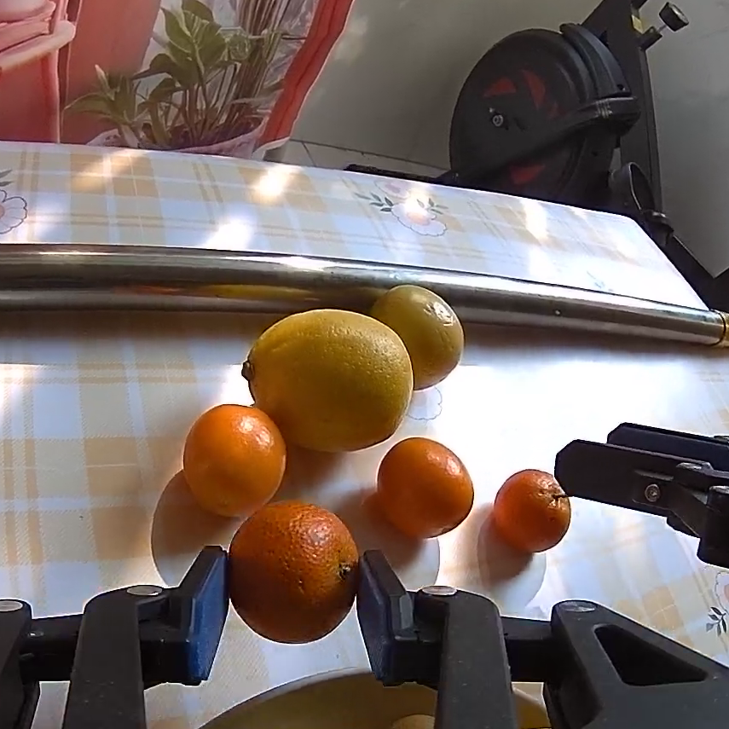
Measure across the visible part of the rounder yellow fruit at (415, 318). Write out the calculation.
Physical size ≈ 4.6 cm
Opposite edges: (395, 286), (449, 374)
Apparent size = √((449 - 395)² + (374 - 286)²) = 103 px
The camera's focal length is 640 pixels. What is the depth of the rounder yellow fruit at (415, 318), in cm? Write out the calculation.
Distance = focal length · physical size / apparent size = 640 · 4.6 / 103 = 28.6 cm
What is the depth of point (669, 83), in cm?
107.0
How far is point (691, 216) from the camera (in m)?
1.106
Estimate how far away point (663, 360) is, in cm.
40.9
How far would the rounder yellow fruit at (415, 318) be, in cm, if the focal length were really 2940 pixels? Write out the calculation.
Distance = focal length · physical size / apparent size = 2940 · 4.6 / 103 = 131.3 cm
